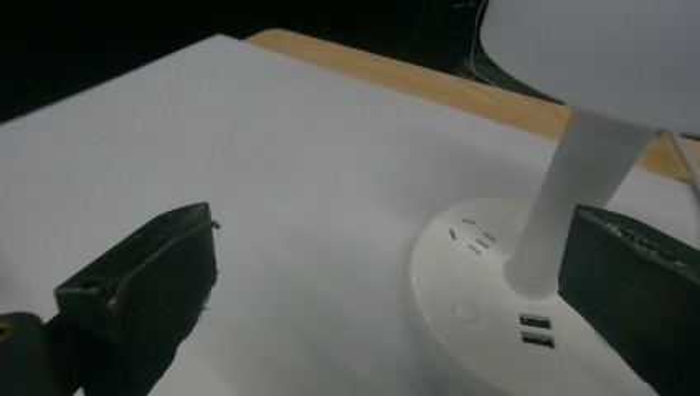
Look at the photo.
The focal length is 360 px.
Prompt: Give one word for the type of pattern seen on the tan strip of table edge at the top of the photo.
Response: Woodgrain

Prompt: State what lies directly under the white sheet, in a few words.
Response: A wooden tabletop

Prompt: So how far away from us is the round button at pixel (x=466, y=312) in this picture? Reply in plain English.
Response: I'd estimate 163 millimetres.

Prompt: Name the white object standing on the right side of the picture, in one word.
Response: Lamp

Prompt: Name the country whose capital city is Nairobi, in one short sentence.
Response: Nairobi is the capital of Kenya.

